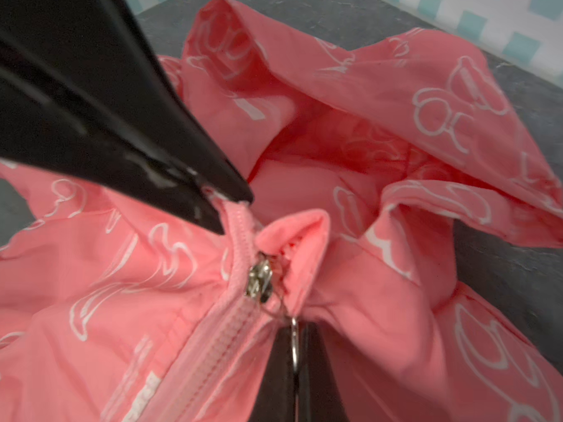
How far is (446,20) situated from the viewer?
1.090 feet

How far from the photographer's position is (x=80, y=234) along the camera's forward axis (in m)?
0.190

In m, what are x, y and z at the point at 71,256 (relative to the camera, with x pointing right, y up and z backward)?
(-0.133, -0.026, -0.187)

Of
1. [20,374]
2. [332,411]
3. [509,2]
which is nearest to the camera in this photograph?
[332,411]

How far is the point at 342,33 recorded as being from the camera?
33.6 centimetres

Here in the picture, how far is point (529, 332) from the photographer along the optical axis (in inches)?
6.64

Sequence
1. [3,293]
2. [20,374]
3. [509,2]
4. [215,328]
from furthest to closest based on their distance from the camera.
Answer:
[509,2] → [3,293] → [20,374] → [215,328]

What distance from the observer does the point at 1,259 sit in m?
0.199

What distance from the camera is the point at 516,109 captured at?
245mm

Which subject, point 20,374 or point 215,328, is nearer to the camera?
point 215,328

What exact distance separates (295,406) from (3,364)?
0.181m

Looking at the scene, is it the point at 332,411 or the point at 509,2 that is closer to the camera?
the point at 332,411

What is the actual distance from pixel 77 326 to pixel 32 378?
0.039 meters

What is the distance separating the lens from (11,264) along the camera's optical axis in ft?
0.641

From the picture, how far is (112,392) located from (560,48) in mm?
435

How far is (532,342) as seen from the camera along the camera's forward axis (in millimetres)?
166

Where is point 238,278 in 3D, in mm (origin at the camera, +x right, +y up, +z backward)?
(-15, -22, -103)

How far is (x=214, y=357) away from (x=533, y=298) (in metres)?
0.199

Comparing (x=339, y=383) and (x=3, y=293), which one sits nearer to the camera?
(x=339, y=383)

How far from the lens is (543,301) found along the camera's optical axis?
17.5cm

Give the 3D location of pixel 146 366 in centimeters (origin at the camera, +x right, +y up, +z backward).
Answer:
(-5.0, -5.4, -11.2)

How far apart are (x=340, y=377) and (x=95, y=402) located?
0.314 feet

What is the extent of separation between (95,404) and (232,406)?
5.7cm
